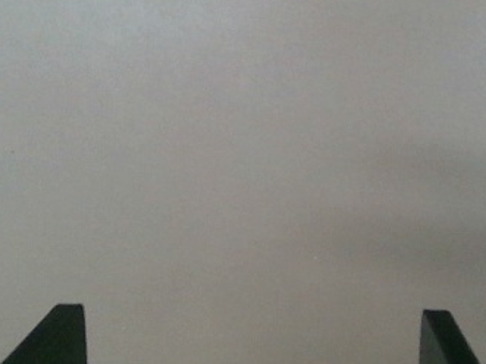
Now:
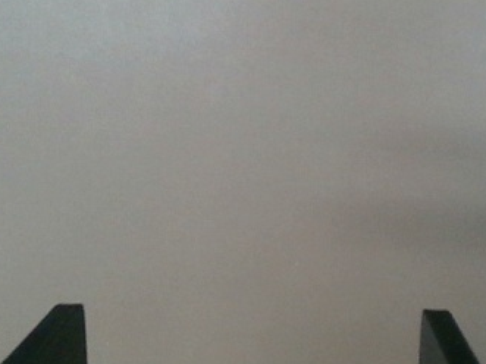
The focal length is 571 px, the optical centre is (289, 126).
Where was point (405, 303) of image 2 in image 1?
[421, 302]
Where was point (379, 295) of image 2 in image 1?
[395, 293]
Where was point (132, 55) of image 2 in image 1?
[165, 42]
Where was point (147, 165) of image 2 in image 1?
[173, 152]
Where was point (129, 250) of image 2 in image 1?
[150, 236]
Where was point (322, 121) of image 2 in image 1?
[348, 117]
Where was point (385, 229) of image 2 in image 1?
[405, 228]
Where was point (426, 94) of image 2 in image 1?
[452, 96]
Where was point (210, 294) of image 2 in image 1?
[228, 284]
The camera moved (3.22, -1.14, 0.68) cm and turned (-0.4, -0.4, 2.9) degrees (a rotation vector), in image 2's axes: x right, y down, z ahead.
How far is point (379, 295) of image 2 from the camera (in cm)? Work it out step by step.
Match in image 1: (395, 293)
Lens distortion: small
Without the rotation = (395, 293) rotated by (0.4, 0.4, -2.9) degrees = (407, 283)
Parallax in x = 407 - 379 = 28 px
Pixels from centre = 407 - 289 = 118 px
Depth = (focal length * move right - pixels from centre * move ahead) / parallax = (571 * 3.22 - 118 * 0.68) / 28 = (1838.62 - 80.24) / 28 = 1758.38 / 28 = 62.8 cm
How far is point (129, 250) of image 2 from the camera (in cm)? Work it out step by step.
Match in image 1: (150, 236)
Lens distortion: small
Without the rotation = (150, 236) rotated by (0.4, 0.4, -2.9) degrees = (160, 238)
Parallax in x = 160 - 129 = 31 px
Pixels from centre = 160 - 289 = -129 px
Depth = (focal length * move right - pixels from centre * move ahead) / parallax = (571 * 3.22 - (-129) * 0.68) / 31 = (1838.62 - (-87.72)) / 31 = 1926.34 / 31 = 62.1 cm
